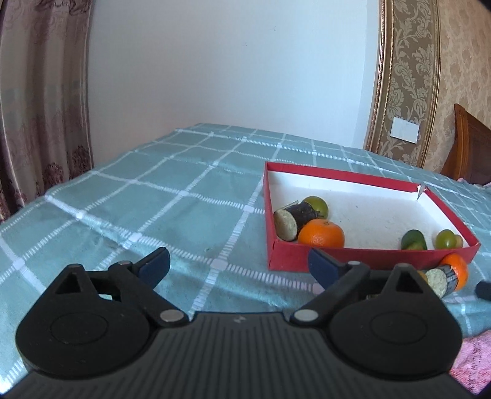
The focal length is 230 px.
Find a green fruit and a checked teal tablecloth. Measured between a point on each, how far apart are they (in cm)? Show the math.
Green fruit: pixel (317, 205), depth ≈ 23.4 cm
Checked teal tablecloth: pixel (159, 196), depth ≈ 27.9 cm
Gap across the image ≈ 18.5 cm
Depth gap = 27.9 - 23.4 = 4.5 cm
Distance = √(gap across the image² + depth gap²) = √(18.5² + 4.5²) = 19.0 cm
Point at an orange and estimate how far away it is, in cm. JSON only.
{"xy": [321, 234], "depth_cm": 18.2}
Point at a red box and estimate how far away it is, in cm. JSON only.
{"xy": [287, 256], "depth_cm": 17.7}
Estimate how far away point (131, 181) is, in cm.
31.0
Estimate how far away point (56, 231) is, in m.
0.188
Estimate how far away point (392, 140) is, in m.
0.799
